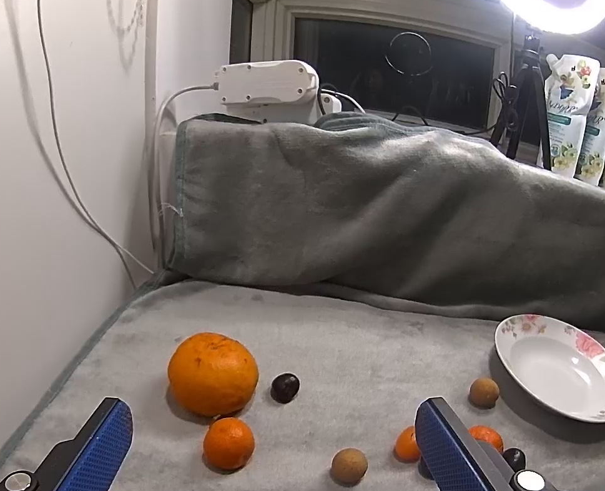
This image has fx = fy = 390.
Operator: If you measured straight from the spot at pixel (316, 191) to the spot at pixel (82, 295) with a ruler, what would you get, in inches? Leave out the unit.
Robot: 10.8
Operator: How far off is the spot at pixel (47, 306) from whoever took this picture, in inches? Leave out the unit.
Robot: 11.2
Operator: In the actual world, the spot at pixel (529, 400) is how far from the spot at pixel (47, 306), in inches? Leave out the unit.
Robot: 18.4
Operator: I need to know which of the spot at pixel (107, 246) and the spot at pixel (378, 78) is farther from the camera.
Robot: spot at pixel (378, 78)
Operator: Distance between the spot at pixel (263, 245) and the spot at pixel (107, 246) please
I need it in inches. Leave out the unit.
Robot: 7.1
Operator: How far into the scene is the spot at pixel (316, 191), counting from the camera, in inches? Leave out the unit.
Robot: 16.8
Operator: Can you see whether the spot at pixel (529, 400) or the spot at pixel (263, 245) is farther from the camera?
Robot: spot at pixel (263, 245)
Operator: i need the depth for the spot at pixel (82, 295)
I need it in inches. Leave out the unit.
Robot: 13.4
